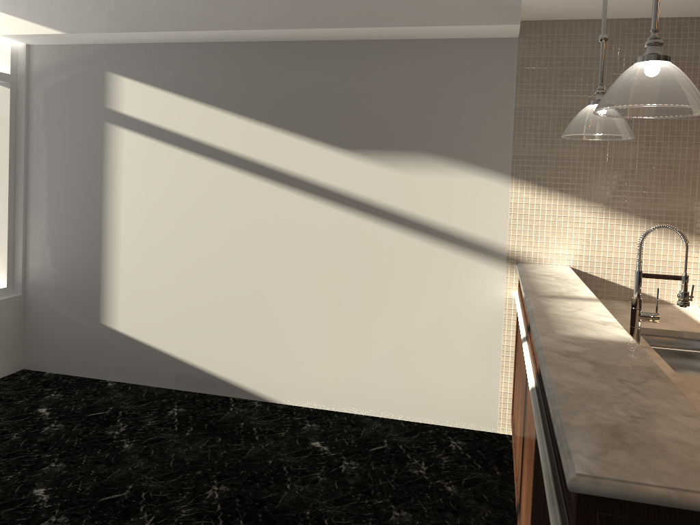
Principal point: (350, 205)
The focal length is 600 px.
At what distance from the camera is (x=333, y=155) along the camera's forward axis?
13.2 feet

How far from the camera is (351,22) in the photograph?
12.0 feet

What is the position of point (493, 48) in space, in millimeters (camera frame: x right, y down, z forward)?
(897, -981, 3764)

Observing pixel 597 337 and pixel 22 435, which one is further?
pixel 22 435

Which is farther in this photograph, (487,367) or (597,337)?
(487,367)

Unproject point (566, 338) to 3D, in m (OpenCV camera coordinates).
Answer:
(0.69, 0.42, 1.92)

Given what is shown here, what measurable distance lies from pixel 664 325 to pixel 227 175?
2828 millimetres

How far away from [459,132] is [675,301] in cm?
162

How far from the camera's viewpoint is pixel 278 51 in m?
4.10

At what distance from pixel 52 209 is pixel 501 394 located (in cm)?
349

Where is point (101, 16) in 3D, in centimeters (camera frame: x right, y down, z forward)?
(-168, -127, 407)

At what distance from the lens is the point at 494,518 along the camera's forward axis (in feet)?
9.35

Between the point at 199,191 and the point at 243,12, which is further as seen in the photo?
the point at 199,191

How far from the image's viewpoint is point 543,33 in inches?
145

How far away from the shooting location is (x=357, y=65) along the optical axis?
3972mm

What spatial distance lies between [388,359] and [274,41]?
2274 mm

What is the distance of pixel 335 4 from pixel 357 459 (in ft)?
8.78

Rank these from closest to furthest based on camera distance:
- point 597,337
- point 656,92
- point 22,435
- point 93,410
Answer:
1. point 656,92
2. point 597,337
3. point 22,435
4. point 93,410

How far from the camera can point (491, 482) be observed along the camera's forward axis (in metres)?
3.20

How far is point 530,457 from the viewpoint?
2.18 metres

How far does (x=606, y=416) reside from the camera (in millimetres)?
1272

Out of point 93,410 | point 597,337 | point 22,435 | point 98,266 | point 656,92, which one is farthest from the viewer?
point 98,266

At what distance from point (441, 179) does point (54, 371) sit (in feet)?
10.7
